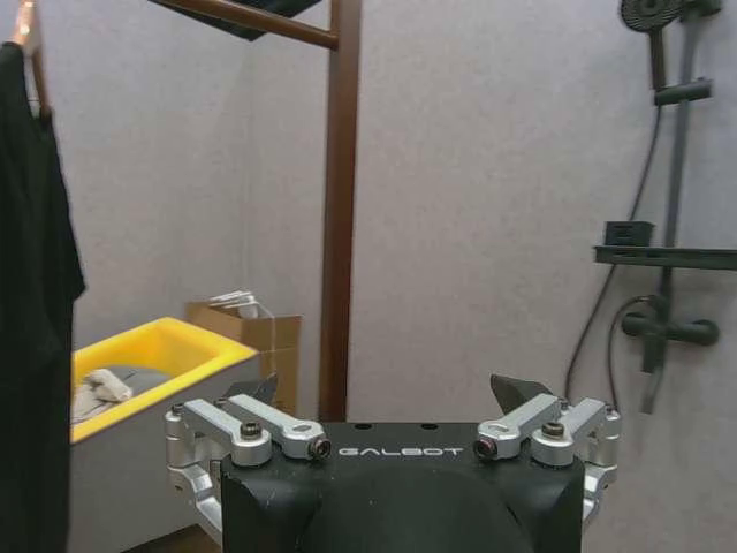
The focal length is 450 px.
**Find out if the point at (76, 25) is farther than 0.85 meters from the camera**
Yep

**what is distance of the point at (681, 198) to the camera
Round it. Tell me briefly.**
1.0 meters from the camera.

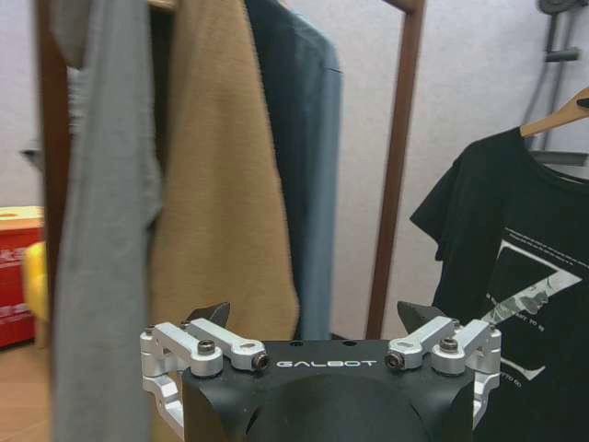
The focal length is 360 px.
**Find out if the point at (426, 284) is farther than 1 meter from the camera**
Yep

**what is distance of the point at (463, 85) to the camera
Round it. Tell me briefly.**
1.1 meters from the camera.

